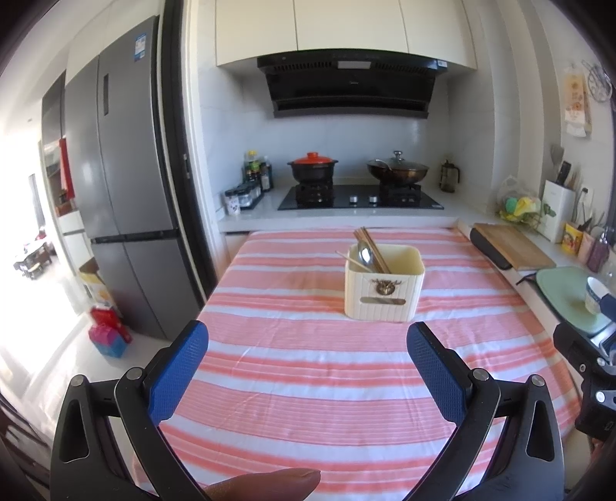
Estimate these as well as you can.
Looking through the camera, the fridge located at 127,208 is about 0.90 m away.
Point 384,401 has a depth from the camera of 0.32 m.
With point 454,387 set to zero depth, point 280,77 sits at 0.89 m.
How much farther point 106,286 is than point 342,338 from the camera: 0.78 m.
Seen from the camera, point 432,78 lies at a depth of 0.86 m.
The photo places point 451,97 at a depth of 1.00 m.
